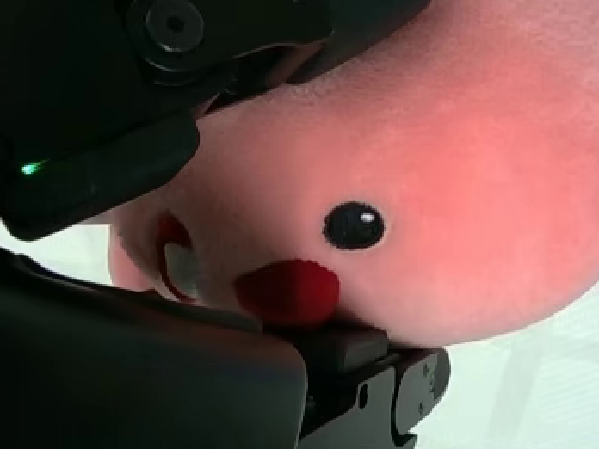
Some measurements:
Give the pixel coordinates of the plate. This photo doesn't show any plate.
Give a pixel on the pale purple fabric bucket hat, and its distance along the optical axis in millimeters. I can't see the pale purple fabric bucket hat here.
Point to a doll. 525,140
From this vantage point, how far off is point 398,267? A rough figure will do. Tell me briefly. The depth of point 398,267 is 128 mm.
